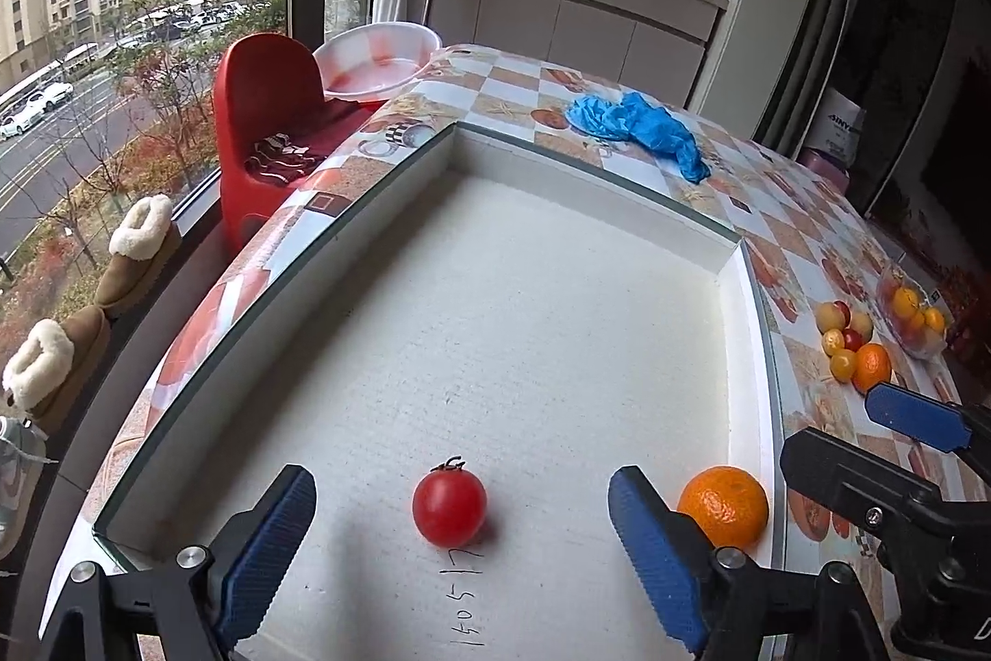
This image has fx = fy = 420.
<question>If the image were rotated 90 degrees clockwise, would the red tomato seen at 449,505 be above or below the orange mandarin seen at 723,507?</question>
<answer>above</answer>
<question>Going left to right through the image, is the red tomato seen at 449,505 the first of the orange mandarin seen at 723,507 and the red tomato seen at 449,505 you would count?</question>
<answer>yes</answer>
